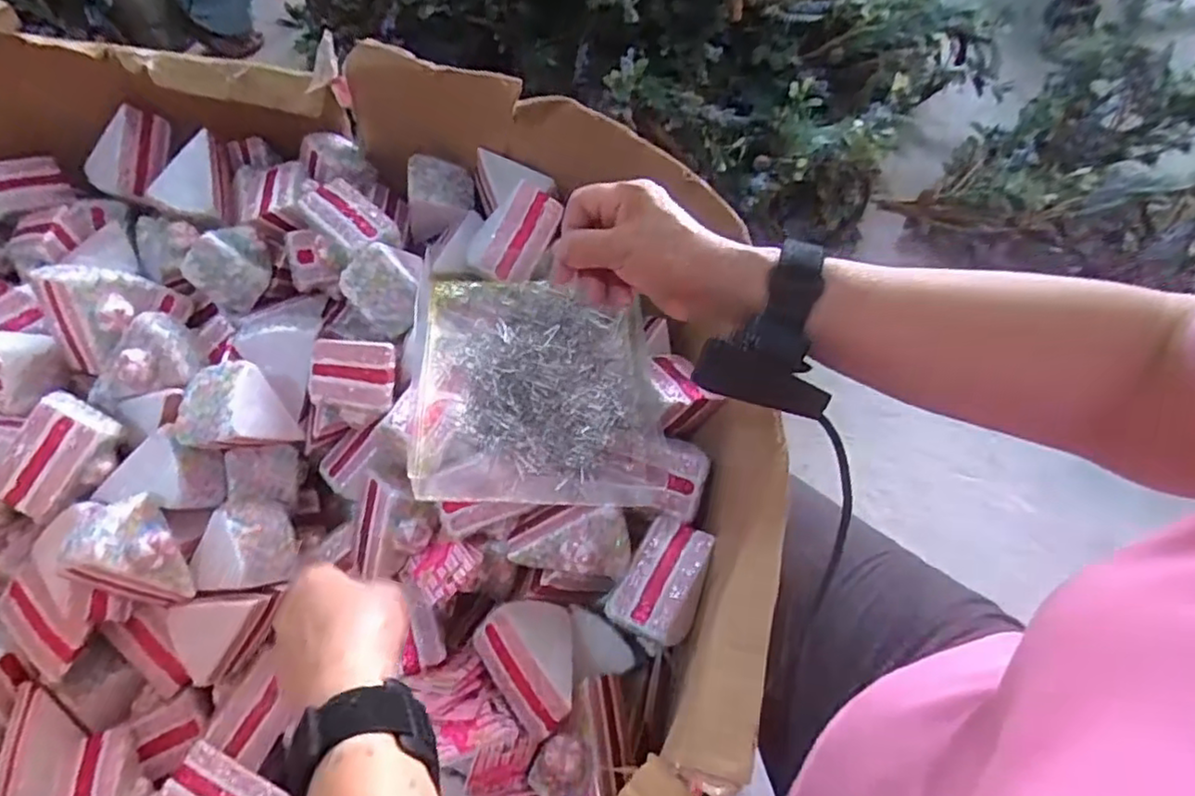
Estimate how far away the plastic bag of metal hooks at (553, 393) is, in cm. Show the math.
Edge pixels: (407, 438), (663, 438)
Physical size ≈ 19.5 cm
Apparent size = 663 - 407 = 256 px
Focal length ≈ 660 px
Distance from the camera = focal length · physical size / apparent size = 660 · 19.5 / 256 = 50.3 cm
